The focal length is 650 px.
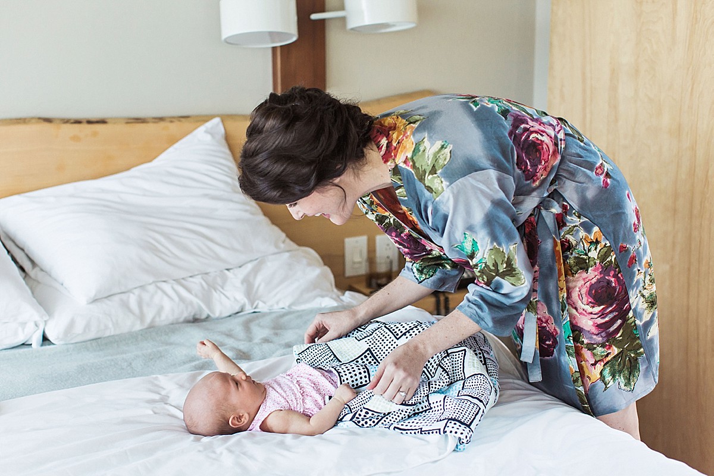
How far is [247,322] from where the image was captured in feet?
5.96

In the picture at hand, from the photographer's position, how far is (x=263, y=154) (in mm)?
1093

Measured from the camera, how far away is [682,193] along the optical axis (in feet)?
6.07

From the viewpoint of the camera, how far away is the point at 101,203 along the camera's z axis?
1966mm

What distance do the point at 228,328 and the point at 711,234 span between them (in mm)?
1340

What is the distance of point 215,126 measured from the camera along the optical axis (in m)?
2.30

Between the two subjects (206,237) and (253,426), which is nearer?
(253,426)

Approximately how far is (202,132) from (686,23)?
153 centimetres

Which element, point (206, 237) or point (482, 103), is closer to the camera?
point (482, 103)

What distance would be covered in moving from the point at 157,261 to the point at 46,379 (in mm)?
521

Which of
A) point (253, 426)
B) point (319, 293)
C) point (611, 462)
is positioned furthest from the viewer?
point (319, 293)

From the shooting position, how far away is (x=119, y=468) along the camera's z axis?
105 centimetres

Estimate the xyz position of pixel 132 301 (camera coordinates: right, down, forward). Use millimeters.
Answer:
(-620, 175, 1790)

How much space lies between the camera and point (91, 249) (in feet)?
5.92

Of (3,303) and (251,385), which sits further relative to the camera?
(3,303)

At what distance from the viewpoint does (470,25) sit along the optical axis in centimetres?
275

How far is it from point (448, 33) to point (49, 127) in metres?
1.60

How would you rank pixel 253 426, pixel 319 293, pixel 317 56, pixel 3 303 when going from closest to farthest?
pixel 253 426, pixel 3 303, pixel 319 293, pixel 317 56

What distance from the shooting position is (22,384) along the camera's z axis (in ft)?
4.62

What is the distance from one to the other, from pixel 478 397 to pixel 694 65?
117 cm

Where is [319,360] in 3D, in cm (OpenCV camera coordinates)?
(-8, 26, 136)

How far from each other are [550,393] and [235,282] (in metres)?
0.99

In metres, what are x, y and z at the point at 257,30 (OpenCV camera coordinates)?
(-0.33, -0.68, 2.12)
